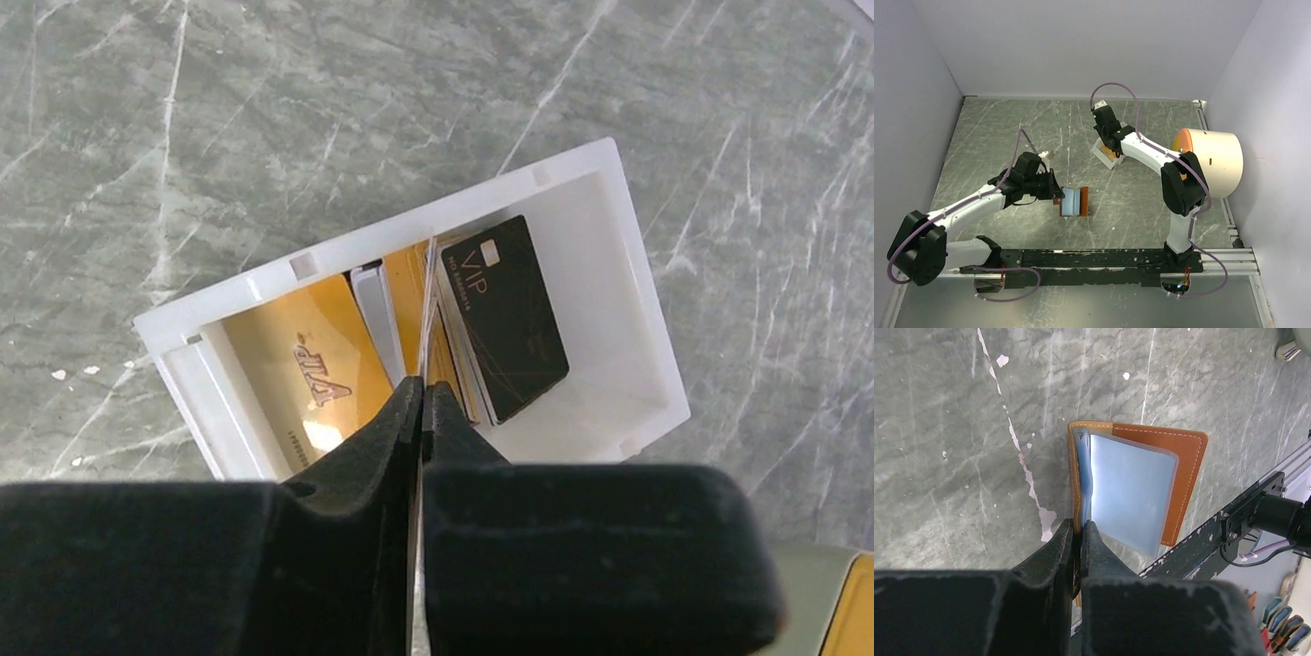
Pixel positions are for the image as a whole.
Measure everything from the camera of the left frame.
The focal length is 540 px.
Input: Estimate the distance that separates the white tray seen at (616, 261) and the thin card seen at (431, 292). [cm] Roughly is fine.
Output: 8 cm
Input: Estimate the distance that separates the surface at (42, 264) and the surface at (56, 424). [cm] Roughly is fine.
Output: 6 cm
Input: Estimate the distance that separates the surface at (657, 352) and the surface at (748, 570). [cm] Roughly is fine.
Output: 20 cm
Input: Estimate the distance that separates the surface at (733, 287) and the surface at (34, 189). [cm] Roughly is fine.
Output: 36 cm
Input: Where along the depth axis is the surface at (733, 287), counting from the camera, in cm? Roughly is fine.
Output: 34 cm
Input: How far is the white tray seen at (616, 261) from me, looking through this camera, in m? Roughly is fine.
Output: 0.22 m
